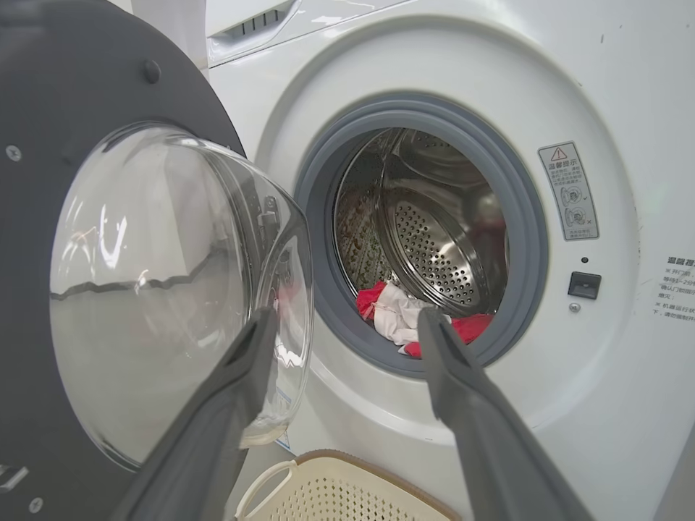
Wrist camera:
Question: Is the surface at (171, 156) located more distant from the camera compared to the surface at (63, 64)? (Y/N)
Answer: Y

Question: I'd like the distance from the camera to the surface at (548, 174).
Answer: roughly 295mm

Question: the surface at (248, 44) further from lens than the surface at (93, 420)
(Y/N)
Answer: Y

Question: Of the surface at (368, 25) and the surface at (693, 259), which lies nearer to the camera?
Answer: the surface at (693, 259)

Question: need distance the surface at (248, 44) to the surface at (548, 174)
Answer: roughly 375mm

